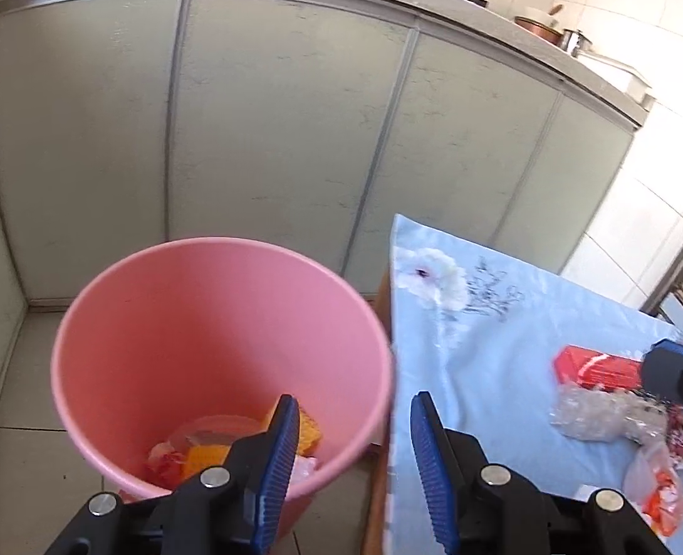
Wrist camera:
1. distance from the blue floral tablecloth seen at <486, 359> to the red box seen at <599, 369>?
about 11.0cm
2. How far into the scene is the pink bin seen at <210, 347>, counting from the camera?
about 35.5cm
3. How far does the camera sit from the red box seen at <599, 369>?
about 27.5cm
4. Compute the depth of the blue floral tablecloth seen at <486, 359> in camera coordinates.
about 28.8cm
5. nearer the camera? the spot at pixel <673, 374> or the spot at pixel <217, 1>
the spot at pixel <673, 374>
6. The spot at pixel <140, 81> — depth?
about 51.7cm
